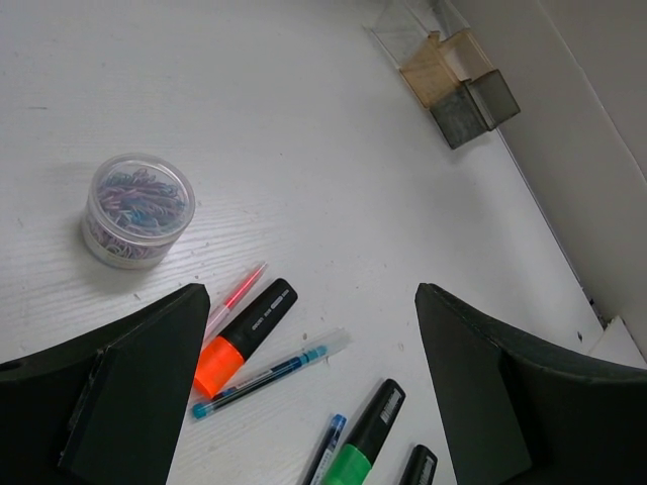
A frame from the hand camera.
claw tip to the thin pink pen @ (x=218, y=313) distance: 144 mm
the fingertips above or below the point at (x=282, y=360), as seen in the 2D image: above
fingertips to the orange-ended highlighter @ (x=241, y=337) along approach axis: 40 mm
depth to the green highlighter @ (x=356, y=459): 285 mm
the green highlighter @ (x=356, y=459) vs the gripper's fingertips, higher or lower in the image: lower
